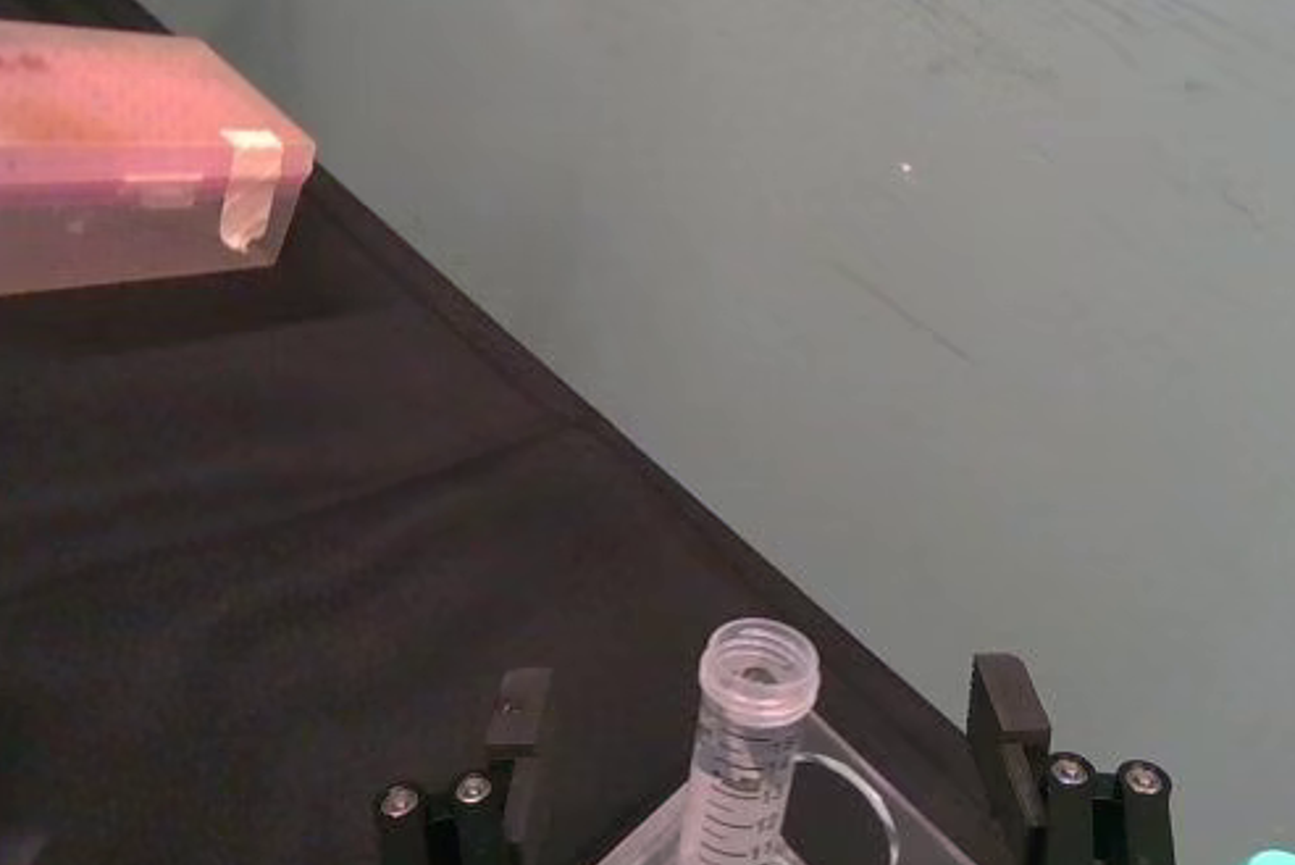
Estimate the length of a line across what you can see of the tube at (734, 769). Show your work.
Physical span ≈ 1.6 cm
Edges: (691, 764), (793, 777)
Span in pixels = √((793 − 691)² + (777 − 764)²) = 103 px
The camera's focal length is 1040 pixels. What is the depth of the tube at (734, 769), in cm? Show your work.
Distance = focal length × physical span ÷ span in pixels = 1040 × 1.6 ÷ 103 = 16.2 cm
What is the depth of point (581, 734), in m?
0.29
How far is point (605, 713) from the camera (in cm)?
29.9
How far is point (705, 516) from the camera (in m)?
0.40
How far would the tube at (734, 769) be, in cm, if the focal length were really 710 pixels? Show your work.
Distance = focal length × physical span ÷ span in pixels = 710 × 1.6 ÷ 103 = 11.0 cm
